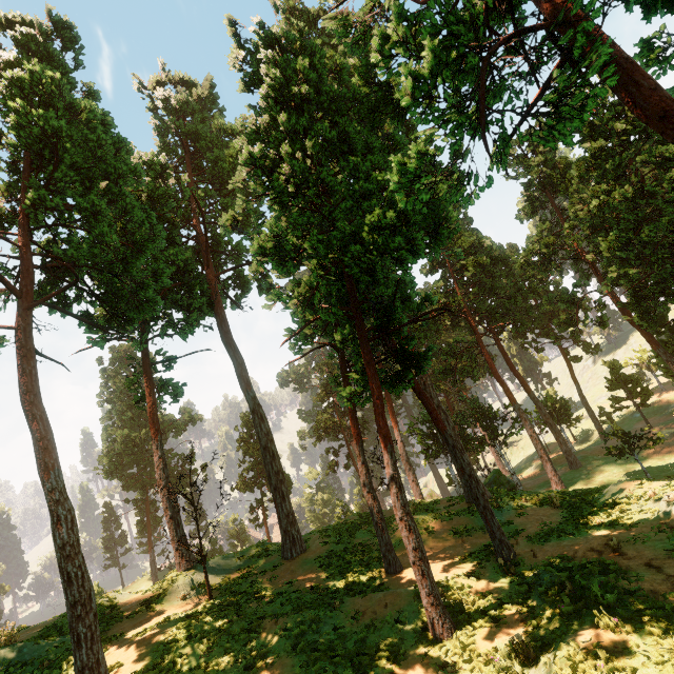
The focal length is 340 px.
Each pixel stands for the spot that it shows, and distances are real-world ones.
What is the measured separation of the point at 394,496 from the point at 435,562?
7.17 m

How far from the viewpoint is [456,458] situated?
15.7 meters

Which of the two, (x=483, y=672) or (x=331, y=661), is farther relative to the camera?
(x=331, y=661)

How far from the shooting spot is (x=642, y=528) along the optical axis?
41.2 feet

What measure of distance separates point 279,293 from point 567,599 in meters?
12.3

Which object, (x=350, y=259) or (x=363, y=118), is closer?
(x=350, y=259)

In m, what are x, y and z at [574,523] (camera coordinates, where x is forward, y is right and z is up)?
(15.66, 11.03, -8.68)

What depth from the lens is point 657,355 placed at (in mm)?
34344

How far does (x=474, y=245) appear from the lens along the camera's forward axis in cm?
3722

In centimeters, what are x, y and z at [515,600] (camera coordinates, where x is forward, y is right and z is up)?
(1163, 616, -911)

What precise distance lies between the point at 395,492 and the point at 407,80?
11927 mm

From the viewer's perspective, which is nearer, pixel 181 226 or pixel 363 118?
pixel 363 118

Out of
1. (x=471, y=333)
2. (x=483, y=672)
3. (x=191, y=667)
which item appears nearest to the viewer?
(x=483, y=672)

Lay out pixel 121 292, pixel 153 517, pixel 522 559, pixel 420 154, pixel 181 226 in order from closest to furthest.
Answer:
pixel 420 154 → pixel 522 559 → pixel 121 292 → pixel 181 226 → pixel 153 517

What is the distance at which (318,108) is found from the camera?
1313 centimetres

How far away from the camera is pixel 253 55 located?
1375 centimetres

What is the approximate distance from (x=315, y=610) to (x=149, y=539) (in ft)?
169

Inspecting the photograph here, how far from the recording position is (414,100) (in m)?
6.75

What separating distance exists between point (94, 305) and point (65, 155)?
7.59m

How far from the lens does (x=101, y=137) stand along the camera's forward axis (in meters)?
14.9

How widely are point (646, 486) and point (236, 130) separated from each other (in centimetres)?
3416

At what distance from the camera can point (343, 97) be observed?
12.3m

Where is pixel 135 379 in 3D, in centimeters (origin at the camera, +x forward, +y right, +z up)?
(2414, -1445, -306)
